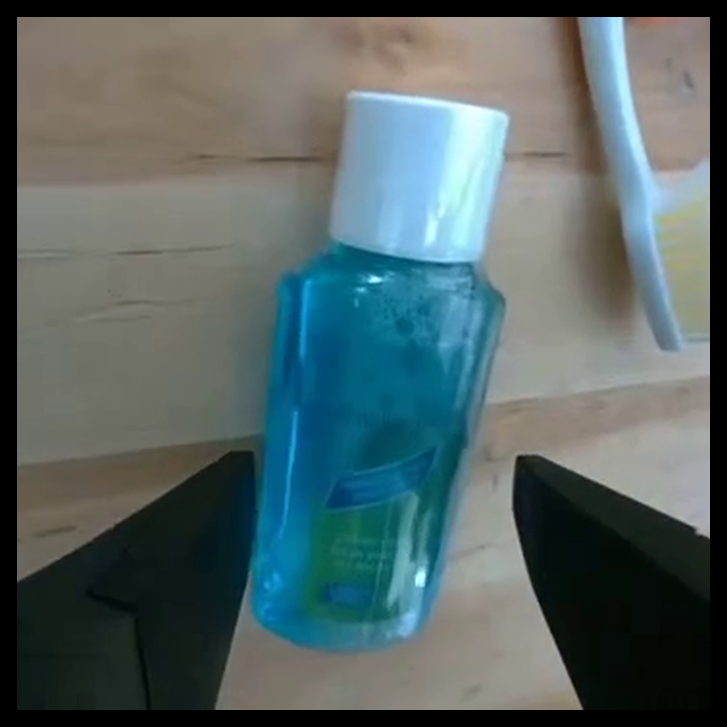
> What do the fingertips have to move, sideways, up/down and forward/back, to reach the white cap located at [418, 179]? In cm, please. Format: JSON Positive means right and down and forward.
{"right_cm": 0.2, "down_cm": -5.1, "forward_cm": -1.1}
